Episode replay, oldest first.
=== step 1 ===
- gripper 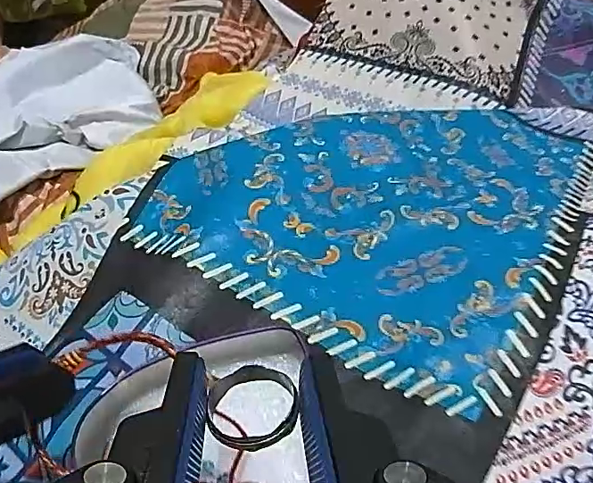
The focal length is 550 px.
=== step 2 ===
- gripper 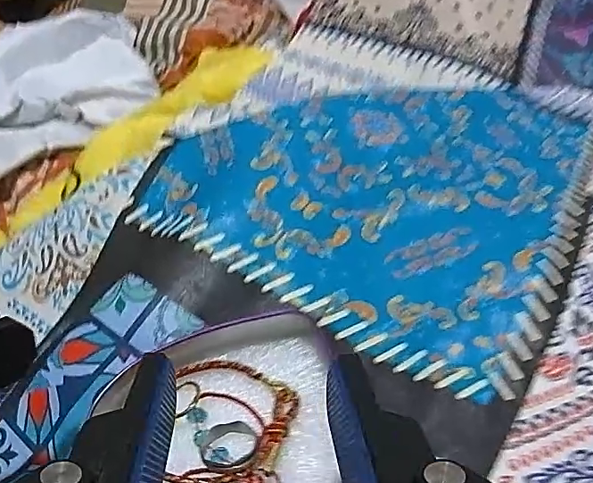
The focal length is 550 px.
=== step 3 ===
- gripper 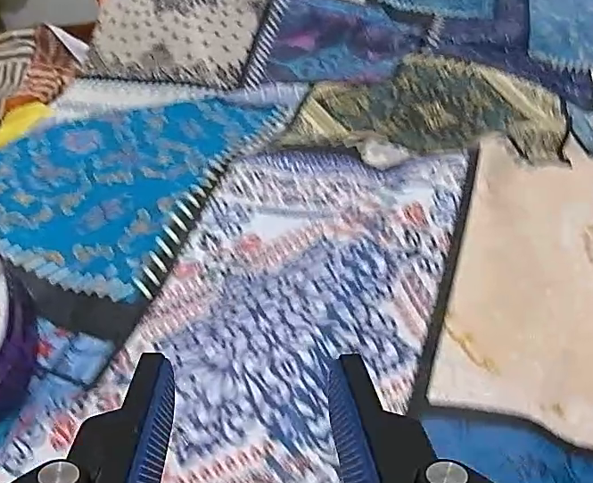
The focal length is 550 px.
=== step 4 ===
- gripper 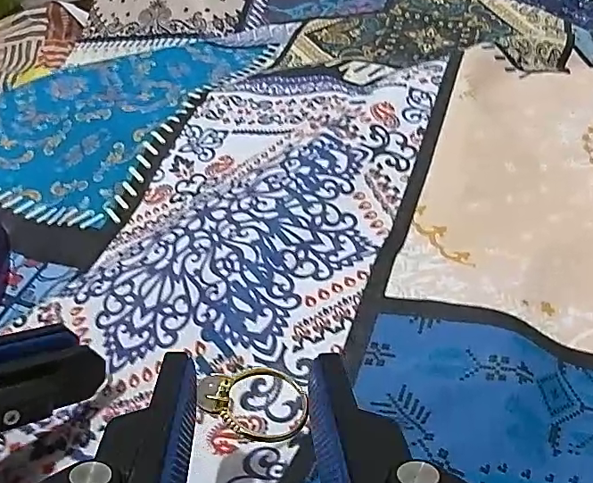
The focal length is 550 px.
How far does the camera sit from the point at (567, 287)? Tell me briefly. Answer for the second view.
9.4 inches or so.
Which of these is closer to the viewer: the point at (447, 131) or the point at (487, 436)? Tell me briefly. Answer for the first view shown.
The point at (487, 436) is closest.
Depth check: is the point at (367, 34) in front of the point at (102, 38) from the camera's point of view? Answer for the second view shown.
yes
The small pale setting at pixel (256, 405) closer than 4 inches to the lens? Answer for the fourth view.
no
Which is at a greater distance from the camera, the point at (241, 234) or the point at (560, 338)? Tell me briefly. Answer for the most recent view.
The point at (241, 234) is farther.
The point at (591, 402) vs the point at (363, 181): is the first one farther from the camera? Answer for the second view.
no
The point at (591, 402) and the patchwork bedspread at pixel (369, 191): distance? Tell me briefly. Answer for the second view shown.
approx 6.1 inches
